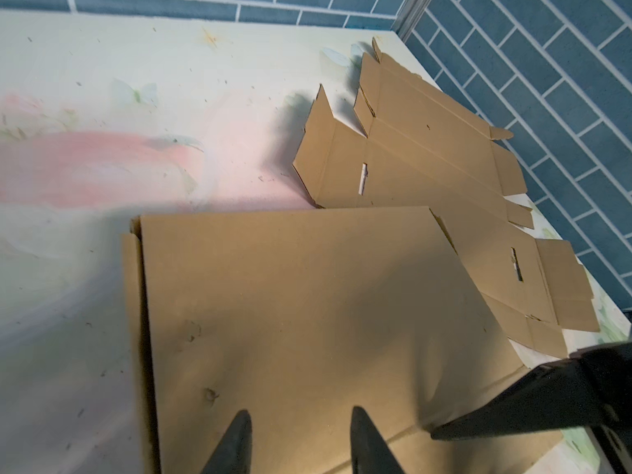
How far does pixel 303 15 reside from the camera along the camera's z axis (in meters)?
0.532

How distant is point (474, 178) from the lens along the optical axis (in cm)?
51.2

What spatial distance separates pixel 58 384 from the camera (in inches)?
6.26

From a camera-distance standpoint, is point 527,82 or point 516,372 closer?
point 516,372

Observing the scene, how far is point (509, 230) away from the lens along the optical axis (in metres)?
0.485

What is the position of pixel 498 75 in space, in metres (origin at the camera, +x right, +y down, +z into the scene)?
(0.370, -0.304, 0.623)

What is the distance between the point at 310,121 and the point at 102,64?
0.224 meters

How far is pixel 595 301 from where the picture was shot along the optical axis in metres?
0.507

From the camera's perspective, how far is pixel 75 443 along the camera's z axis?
15.0cm

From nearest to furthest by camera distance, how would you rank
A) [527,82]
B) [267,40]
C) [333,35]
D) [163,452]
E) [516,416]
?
[163,452] → [516,416] → [267,40] → [333,35] → [527,82]

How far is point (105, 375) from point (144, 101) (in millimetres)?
252

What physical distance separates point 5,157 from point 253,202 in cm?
19.8

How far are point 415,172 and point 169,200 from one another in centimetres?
34.5

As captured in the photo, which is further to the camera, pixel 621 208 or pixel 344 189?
pixel 621 208

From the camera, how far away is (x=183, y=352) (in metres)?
0.137

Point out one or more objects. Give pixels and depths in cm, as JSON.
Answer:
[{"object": "loose flat sheets", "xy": [427, 160], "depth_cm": 47.0}]

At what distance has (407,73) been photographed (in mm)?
588

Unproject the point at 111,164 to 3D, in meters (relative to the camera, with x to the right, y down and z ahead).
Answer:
(-0.184, -0.060, 0.242)
